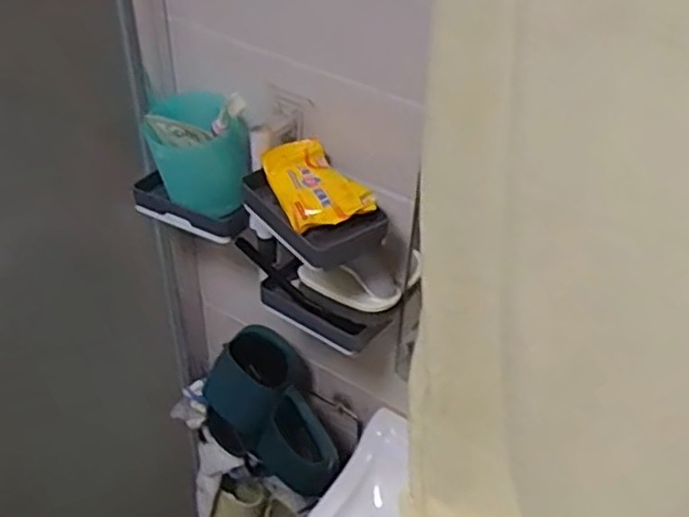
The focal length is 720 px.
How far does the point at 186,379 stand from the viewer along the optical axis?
106.2cm

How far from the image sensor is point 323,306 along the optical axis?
2.456 feet

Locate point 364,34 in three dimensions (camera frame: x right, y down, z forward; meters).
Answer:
(0.029, -0.316, 1.016)

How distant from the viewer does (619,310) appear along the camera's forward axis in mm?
552

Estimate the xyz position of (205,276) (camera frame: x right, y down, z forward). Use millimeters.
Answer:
(-177, 23, 927)

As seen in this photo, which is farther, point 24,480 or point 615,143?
point 24,480

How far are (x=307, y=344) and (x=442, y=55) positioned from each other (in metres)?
0.496

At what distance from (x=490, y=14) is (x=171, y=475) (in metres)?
0.964

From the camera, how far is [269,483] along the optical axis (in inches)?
41.31

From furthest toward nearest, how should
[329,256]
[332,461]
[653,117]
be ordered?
[332,461], [329,256], [653,117]

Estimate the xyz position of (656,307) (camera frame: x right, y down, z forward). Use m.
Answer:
(0.232, 0.037, 0.528)

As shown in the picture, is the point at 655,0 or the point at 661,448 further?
the point at 661,448

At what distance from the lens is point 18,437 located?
44.51 inches

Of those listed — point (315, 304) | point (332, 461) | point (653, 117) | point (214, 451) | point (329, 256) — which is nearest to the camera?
point (653, 117)

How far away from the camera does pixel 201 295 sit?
0.950 m

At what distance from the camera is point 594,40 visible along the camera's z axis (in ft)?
1.436

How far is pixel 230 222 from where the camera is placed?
76.9 centimetres

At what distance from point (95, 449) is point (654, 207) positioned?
0.962 metres

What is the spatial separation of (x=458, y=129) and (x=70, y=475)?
925mm

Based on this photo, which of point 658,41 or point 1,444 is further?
point 1,444

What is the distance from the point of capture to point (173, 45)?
2.740ft

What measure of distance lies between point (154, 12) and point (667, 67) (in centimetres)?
54.2

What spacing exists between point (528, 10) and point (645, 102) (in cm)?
9.3
